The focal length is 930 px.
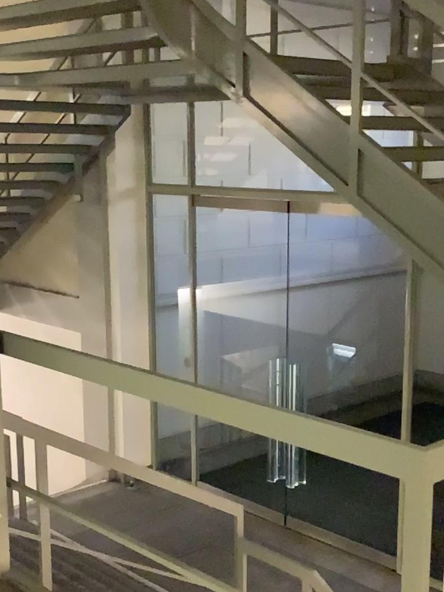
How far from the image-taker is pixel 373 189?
4.67 m

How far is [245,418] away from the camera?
7.66 ft

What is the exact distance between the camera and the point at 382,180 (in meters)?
4.60

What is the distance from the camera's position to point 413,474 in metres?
2.03

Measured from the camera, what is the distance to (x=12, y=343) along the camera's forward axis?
10.7ft

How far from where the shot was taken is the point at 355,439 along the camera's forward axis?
2119mm

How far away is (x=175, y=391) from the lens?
262cm

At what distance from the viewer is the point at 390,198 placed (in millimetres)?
4556

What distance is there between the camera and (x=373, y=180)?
15.3 feet
